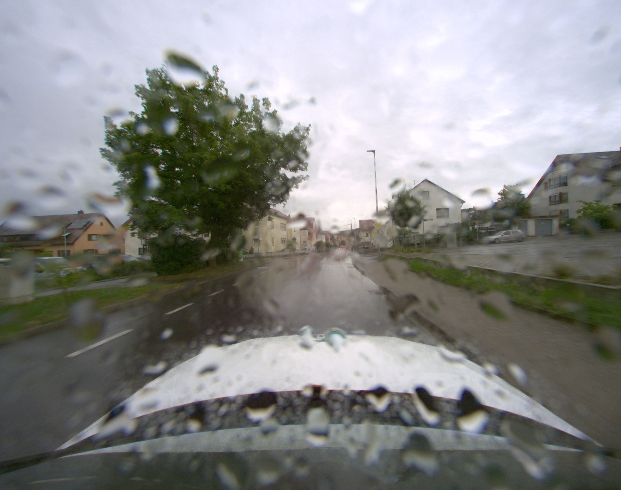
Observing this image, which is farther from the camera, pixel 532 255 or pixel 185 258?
pixel 185 258

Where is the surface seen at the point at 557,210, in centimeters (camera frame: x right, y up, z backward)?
(4043, 563, -3793)

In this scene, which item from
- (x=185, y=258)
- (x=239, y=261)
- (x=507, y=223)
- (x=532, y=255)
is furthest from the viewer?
(x=507, y=223)

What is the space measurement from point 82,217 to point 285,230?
116ft

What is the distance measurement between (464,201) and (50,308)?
1656 inches

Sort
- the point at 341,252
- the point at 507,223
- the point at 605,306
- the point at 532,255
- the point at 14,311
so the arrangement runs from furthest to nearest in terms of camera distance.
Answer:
the point at 341,252
the point at 507,223
the point at 532,255
the point at 14,311
the point at 605,306

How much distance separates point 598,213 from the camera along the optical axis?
29.0 metres

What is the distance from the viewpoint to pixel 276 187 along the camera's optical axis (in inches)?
535

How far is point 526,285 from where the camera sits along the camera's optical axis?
17.2ft

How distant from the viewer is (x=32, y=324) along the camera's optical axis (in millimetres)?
4722

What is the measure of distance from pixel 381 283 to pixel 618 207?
152 ft

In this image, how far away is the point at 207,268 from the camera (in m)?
13.9

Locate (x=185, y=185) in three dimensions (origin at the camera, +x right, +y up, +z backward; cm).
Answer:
(-521, 245, -1033)

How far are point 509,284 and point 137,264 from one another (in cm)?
2028

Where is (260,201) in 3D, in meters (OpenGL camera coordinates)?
(-2.88, 2.46, -14.10)

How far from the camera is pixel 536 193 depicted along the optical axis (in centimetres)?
4319

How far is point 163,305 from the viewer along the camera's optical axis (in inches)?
493

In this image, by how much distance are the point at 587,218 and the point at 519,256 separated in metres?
35.5

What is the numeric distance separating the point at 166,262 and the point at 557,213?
179 feet

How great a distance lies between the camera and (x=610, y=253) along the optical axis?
8.24m

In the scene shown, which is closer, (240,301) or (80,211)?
(240,301)

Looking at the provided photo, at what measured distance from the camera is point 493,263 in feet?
26.7
